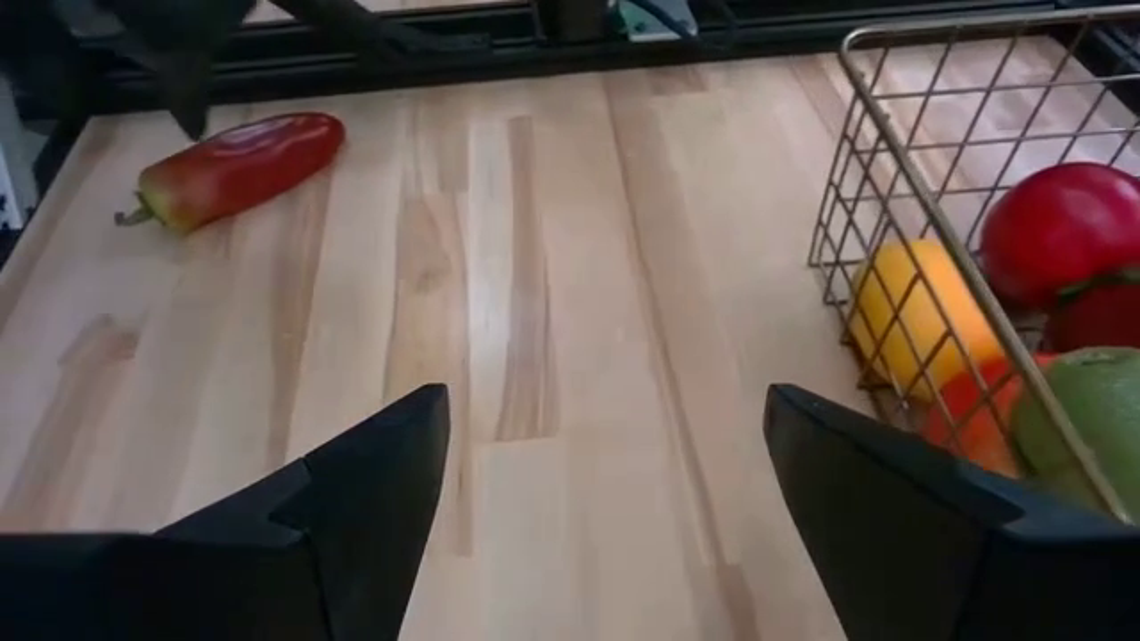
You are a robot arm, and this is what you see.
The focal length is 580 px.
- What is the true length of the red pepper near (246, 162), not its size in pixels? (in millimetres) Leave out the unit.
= 150
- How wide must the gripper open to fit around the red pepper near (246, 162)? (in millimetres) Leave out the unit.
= 45
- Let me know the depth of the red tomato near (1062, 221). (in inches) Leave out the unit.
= 10.2
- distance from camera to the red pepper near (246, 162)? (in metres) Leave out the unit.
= 0.344
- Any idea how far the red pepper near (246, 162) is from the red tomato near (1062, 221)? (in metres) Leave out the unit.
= 0.425
